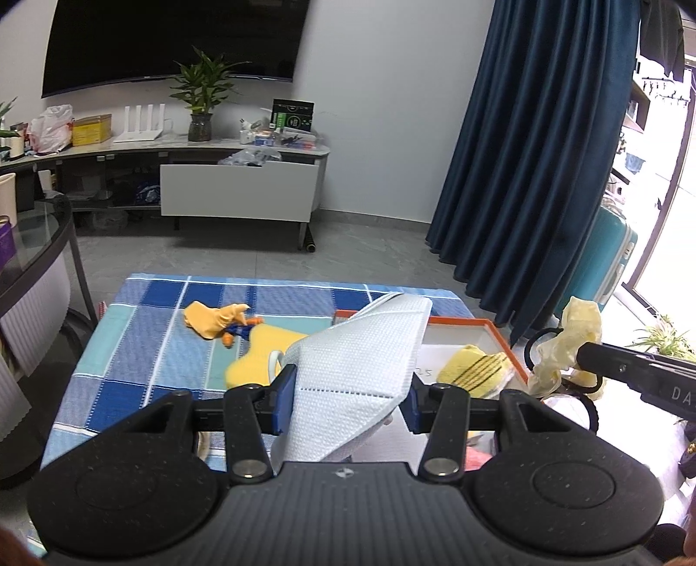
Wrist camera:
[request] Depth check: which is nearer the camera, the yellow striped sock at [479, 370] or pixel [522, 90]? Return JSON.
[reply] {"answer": "yellow striped sock at [479, 370]"}
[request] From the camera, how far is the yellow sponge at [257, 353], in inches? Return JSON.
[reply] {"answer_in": 13.2}
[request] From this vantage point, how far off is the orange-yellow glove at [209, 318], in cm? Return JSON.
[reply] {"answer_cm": 37.3}
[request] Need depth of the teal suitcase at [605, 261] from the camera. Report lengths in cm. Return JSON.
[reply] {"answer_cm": 103.6}
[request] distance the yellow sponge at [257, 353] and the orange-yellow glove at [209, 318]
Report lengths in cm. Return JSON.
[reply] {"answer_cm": 8.9}
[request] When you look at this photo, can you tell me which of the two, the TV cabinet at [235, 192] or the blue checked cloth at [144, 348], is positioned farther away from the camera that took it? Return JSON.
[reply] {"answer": "TV cabinet"}
